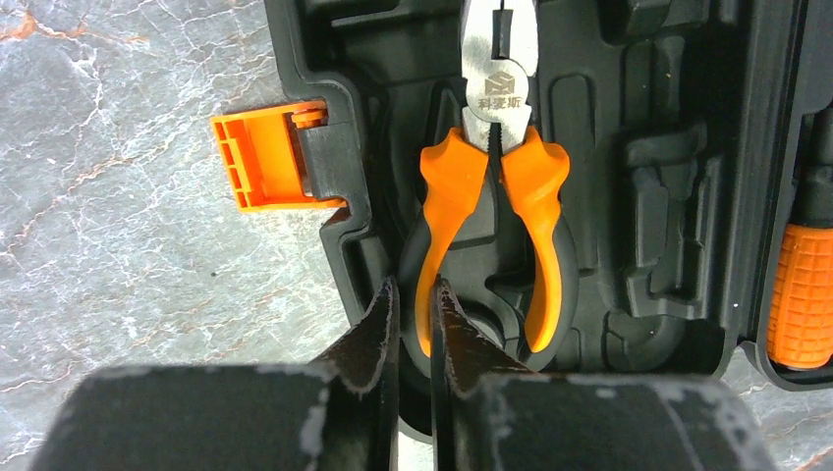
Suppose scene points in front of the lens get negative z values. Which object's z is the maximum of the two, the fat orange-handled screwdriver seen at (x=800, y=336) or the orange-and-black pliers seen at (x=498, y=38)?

The orange-and-black pliers.

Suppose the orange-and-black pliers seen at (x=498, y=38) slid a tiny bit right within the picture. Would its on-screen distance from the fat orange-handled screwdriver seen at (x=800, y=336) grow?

No.

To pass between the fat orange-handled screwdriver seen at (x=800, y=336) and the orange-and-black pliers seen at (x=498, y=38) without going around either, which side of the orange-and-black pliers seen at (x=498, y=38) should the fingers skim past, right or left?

Right.

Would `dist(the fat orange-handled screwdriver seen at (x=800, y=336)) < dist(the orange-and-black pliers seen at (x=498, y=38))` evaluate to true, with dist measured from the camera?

No.

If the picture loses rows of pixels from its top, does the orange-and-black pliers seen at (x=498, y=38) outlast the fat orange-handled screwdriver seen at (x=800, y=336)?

No.

